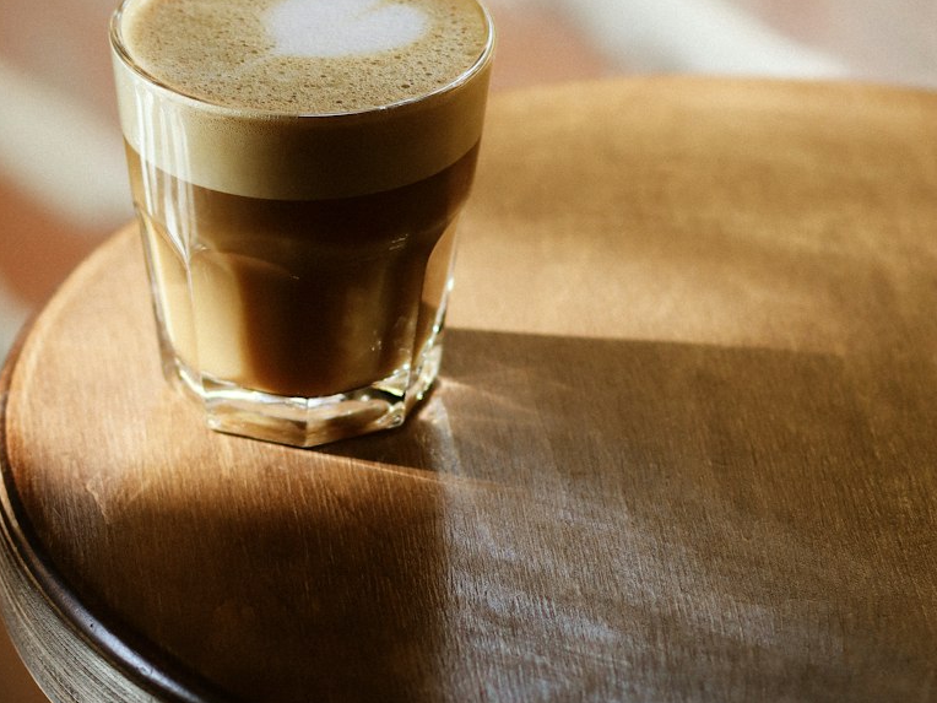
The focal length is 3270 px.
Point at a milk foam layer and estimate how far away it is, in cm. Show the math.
Location: (302, 69)
Edge pixels: (119, 69), (485, 69)
Apparent size = 485 - 119 = 366 px
True size: about 7.6 cm
Distance from the camera = focal length * true size / apparent size = 3270 * 7.6 / 366 = 67.9 cm
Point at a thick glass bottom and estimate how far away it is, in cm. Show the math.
Location: (317, 409)
Edge pixels: (206, 415), (433, 385)
Apparent size = sqrt((433 - 206)^2 + (415 - 385)^2) = 229 px
True size: about 4.8 cm
Distance from the camera = focal length * true size / apparent size = 3270 * 4.8 / 229 = 68.5 cm
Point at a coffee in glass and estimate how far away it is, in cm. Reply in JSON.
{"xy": [302, 178], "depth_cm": 66.2}
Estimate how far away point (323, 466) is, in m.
0.661
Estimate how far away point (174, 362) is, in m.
0.700
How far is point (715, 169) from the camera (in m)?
0.768
